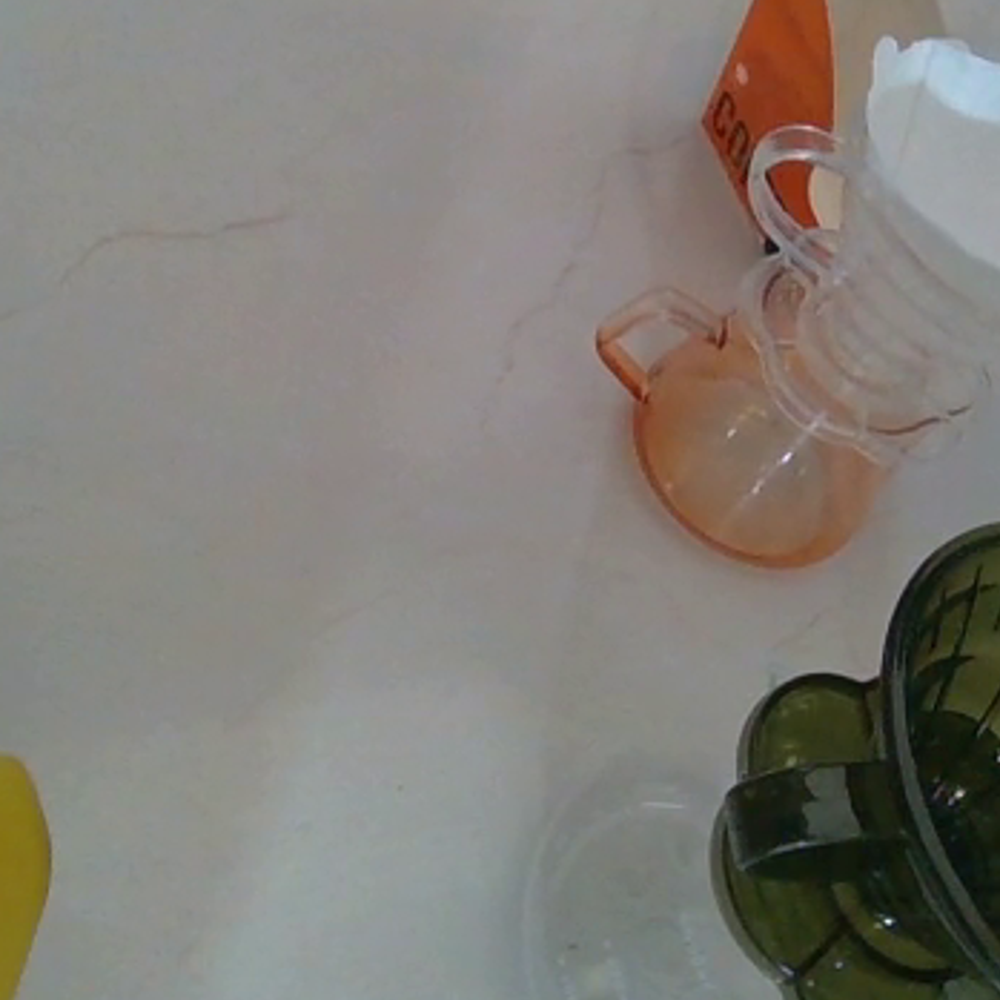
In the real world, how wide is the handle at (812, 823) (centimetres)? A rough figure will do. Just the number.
3
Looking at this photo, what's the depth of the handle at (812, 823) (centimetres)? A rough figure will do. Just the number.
19
